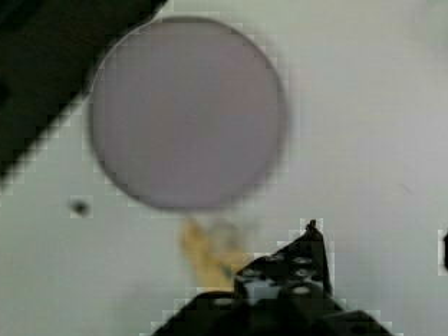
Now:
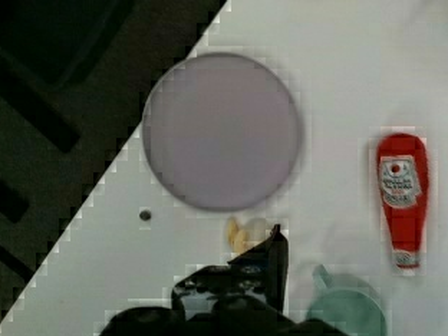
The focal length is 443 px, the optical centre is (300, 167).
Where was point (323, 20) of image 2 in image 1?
out of view
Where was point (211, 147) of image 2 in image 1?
[175, 127]
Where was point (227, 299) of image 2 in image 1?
on the gripper
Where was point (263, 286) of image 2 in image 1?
on the gripper
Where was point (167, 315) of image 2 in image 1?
on the gripper
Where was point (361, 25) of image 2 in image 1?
out of view
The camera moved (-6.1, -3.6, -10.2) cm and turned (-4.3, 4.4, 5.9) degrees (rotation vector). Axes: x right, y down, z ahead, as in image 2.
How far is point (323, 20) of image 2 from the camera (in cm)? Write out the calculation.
Same point in image 1: out of view, so can't triangulate
Depth ≈ 55.4 cm
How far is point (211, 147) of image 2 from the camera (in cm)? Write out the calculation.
Same point in image 1: (175, 127)
Lens distortion: small
Without the rotation = (175, 127) rotated by (4.3, -4.4, -5.9) degrees = (131, 107)
Disparity in x = 131 - 211 = -80 px
Pixels from centre = 131 - 300 = -169 px
Depth = (focal length × move right - pixels from centre × move ahead) / disparity = (443 × (-6.1) - (-169) × (-10.2)) / (-80) = (-2702.3 - 1723.8) / (-80) = -4426.1 / (-80) = 55.3 cm
